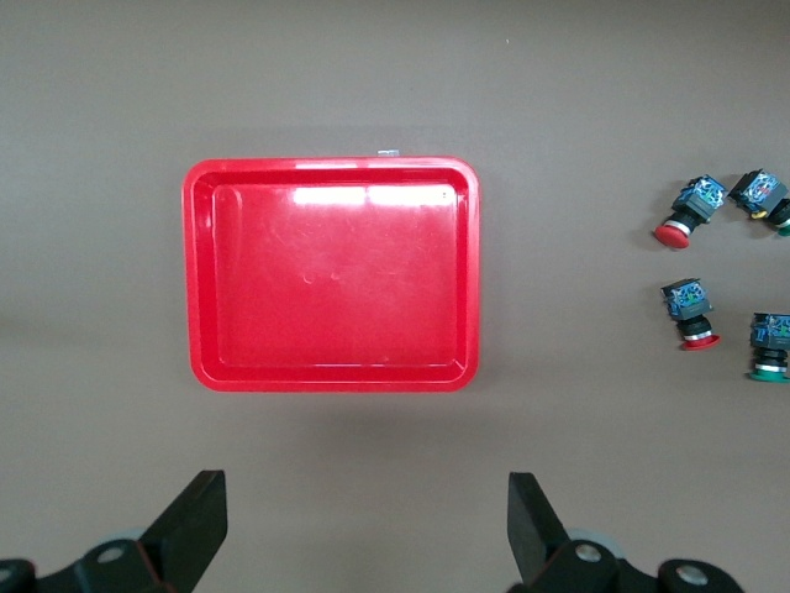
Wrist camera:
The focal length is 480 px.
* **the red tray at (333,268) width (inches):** 13.0
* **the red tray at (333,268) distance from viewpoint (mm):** 564
